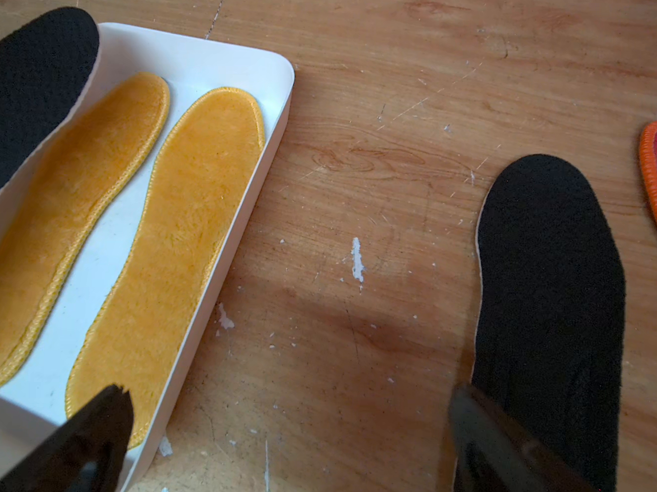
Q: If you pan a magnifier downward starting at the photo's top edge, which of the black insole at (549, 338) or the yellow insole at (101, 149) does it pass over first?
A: the yellow insole
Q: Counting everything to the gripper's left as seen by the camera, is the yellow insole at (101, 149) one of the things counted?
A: yes
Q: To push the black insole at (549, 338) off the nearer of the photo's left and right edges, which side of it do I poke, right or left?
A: left
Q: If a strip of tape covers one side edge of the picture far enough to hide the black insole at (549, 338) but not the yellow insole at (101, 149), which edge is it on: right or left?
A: right
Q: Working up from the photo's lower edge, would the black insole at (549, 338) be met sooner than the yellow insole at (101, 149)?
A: yes
